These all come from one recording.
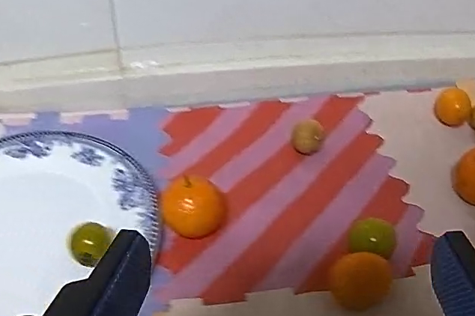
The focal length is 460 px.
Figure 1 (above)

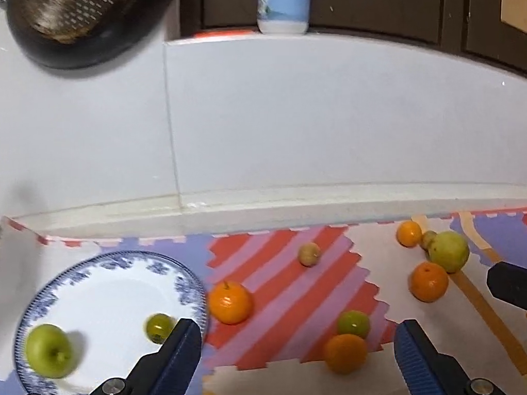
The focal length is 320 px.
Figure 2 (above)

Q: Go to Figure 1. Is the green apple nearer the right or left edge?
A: right
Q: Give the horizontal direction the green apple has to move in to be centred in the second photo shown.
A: left
